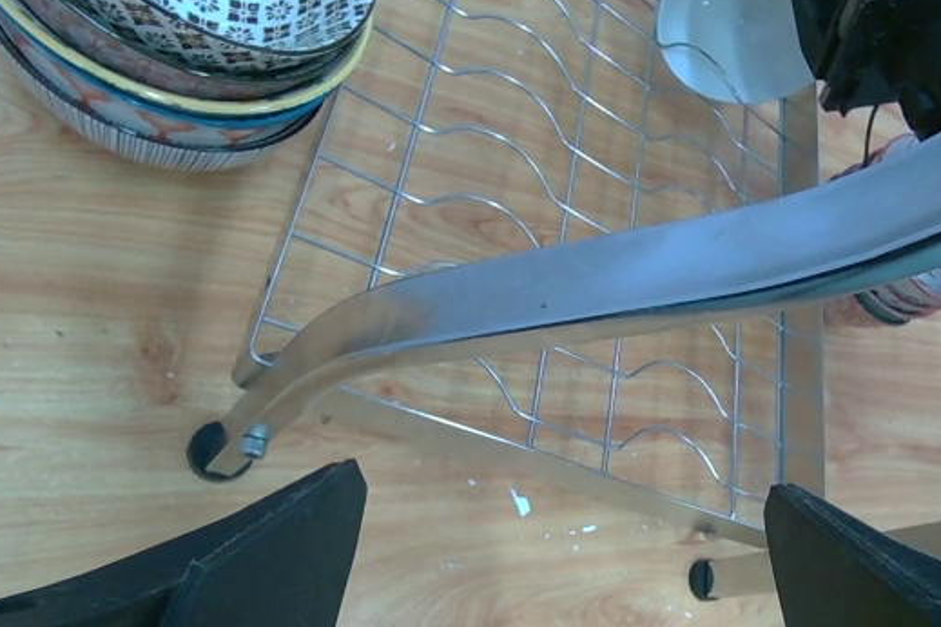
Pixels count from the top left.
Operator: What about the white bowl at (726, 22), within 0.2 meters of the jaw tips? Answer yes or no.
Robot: no
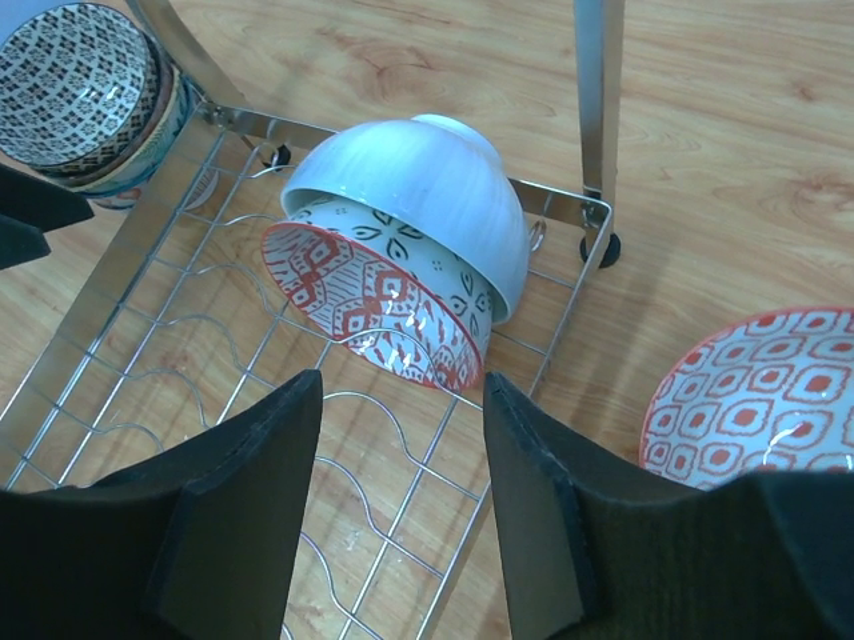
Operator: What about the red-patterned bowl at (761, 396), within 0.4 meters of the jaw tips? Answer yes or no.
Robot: yes
